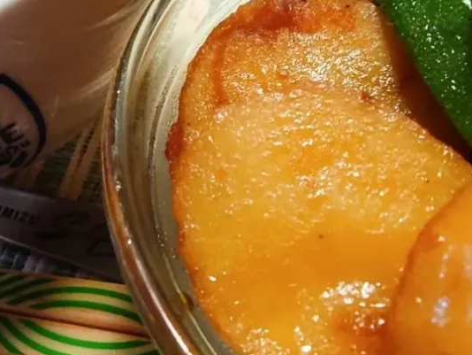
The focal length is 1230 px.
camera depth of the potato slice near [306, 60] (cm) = 22
